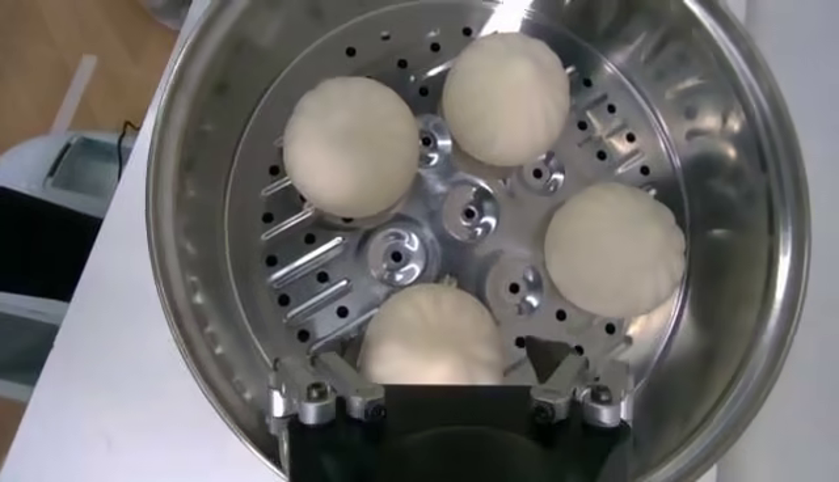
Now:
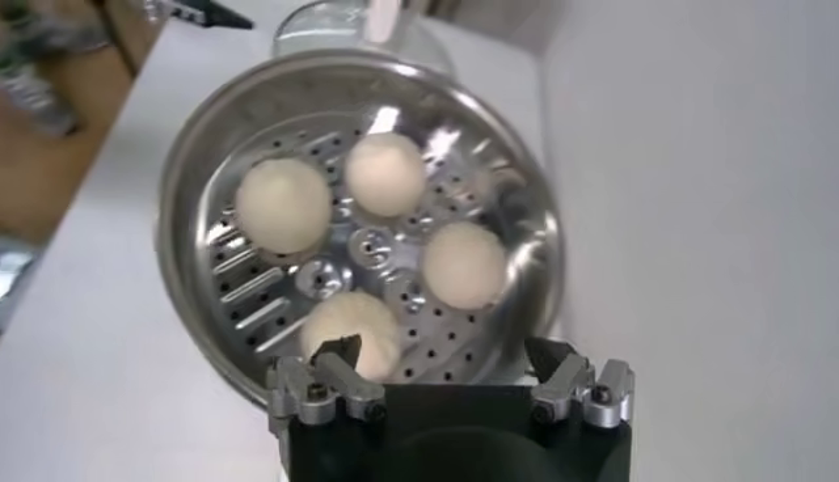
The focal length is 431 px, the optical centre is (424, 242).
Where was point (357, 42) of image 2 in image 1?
out of view
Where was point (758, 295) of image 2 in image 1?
out of view
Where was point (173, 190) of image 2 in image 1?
[180, 133]
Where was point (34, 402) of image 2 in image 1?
[114, 339]
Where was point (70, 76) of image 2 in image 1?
out of view
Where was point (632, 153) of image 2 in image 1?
out of view
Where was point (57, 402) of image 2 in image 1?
[133, 342]
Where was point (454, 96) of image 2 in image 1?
out of view
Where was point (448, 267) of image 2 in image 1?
[589, 261]
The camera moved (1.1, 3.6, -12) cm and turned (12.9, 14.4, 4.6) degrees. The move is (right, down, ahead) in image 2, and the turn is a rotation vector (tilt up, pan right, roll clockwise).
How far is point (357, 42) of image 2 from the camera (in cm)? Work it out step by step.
In image 1: out of view, so can't triangulate
Depth ≈ 69.1 cm
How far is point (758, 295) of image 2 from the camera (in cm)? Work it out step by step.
In image 1: out of view, so can't triangulate
Depth ≈ 34.2 cm
